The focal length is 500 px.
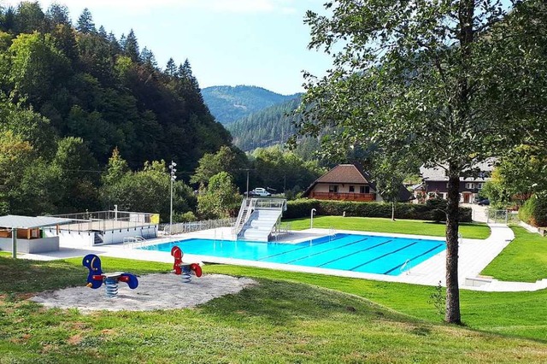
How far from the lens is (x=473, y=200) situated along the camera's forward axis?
249 ft

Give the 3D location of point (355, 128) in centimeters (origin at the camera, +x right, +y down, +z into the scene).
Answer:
(142, -93, 866)

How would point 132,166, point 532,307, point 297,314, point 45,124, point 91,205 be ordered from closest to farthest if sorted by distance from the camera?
point 297,314
point 532,307
point 91,205
point 45,124
point 132,166

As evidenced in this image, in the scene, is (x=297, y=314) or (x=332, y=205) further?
(x=332, y=205)

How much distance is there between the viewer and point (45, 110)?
6100 cm

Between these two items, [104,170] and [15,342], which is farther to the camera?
[104,170]

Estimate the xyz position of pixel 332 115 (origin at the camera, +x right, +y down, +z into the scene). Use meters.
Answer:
(1.10, -1.24, 9.34)

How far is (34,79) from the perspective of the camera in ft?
208

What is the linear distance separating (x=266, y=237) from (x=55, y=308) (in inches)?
1031

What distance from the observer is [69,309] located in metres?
8.48

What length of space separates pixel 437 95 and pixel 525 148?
182 cm

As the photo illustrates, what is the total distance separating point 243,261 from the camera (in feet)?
82.8

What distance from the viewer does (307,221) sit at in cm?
4631

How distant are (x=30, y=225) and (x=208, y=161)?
43.2 m

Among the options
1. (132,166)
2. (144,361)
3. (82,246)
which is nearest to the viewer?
(144,361)

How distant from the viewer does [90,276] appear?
10.1 meters

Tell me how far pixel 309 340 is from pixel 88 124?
197 ft

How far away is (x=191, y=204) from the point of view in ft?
163

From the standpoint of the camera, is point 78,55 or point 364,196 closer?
point 364,196

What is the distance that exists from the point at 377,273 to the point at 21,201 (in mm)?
23172

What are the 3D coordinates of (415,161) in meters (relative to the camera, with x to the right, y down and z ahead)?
(2.61, -0.37, 9.17)

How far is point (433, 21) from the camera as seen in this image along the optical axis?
8.48 meters

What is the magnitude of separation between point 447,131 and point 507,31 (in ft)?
6.06
